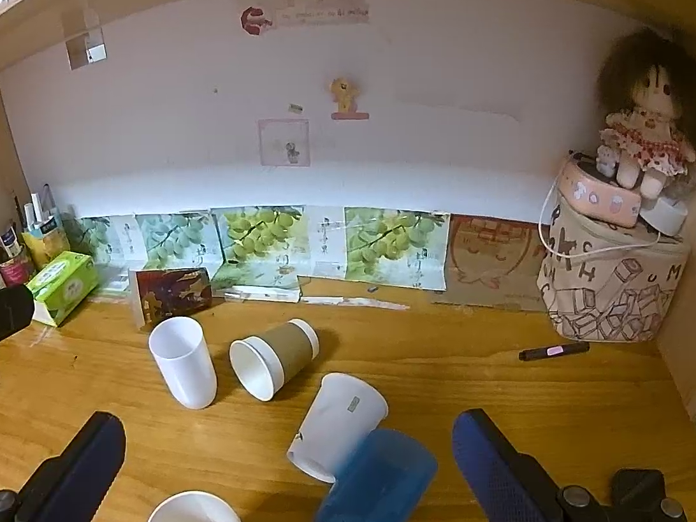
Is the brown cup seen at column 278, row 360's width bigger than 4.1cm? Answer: yep
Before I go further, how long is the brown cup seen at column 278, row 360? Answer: 9.8cm
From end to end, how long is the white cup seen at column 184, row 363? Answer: 10.4cm
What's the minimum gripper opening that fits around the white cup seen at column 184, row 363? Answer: 5.3cm
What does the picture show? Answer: Several cups stand or lie on a wooden desk in front of a pale wall, with a doll on top of a printed bag or bin at the right and gripper parts at the edges.
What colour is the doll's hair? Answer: The doll's hair is dark brown.
